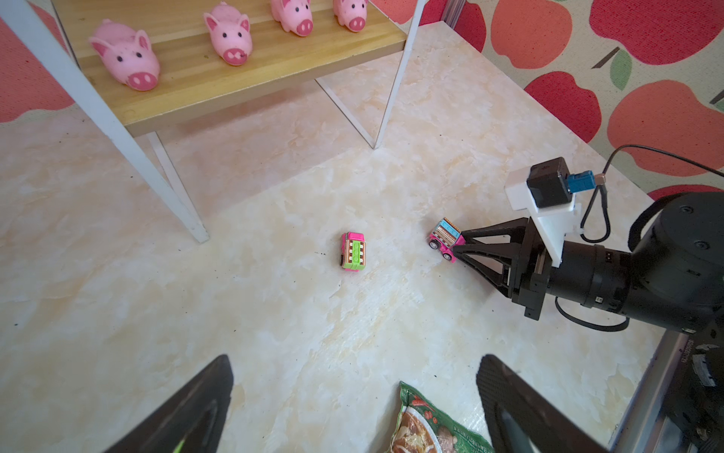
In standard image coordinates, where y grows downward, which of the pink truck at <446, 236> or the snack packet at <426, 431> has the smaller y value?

the pink truck

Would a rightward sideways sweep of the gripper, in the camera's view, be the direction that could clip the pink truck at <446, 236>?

yes

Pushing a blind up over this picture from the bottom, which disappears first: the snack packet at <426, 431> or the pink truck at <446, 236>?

the snack packet

